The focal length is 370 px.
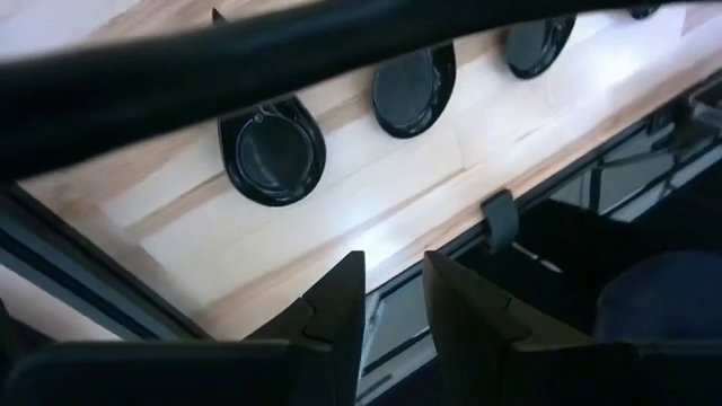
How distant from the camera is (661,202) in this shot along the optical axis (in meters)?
0.386

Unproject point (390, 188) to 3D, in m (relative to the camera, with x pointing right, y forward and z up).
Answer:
(0.018, 0.236, 0.011)

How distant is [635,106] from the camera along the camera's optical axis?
291mm

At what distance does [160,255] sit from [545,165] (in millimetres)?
273

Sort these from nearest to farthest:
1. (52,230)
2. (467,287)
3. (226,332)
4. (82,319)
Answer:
(467,287)
(52,230)
(82,319)
(226,332)

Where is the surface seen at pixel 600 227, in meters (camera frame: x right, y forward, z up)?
(0.236, 0.361, -0.021)

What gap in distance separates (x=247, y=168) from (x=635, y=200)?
1.243ft

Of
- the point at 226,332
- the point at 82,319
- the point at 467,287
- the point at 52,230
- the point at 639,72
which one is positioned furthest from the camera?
the point at 639,72

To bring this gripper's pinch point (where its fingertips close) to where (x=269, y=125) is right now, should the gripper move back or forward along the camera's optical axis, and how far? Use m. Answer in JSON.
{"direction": "forward", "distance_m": 0.065}

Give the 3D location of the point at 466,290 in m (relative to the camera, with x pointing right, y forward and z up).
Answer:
(0.022, 0.078, -0.018)

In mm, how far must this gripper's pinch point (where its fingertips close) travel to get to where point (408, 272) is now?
174

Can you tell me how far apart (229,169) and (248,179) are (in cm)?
1.1

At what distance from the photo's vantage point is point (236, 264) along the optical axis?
21.9cm

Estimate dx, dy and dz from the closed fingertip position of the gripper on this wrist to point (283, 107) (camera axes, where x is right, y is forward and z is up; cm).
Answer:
(-4.8, 6.2, 6.6)

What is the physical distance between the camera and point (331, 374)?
55mm

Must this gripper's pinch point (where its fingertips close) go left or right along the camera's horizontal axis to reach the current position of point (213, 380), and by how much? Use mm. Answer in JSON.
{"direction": "left", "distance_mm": 25}

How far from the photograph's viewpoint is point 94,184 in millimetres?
168

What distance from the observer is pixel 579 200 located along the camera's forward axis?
324 mm

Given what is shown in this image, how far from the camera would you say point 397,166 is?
0.752 ft

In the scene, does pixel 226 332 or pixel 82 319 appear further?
pixel 226 332

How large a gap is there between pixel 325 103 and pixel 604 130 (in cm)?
23.6

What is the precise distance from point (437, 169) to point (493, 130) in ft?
0.154

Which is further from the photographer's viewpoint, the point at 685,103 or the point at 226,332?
the point at 685,103

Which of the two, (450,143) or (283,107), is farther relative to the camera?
(450,143)

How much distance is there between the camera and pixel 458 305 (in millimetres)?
78

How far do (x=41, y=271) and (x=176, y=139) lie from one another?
82 mm

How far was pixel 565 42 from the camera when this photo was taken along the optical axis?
219mm
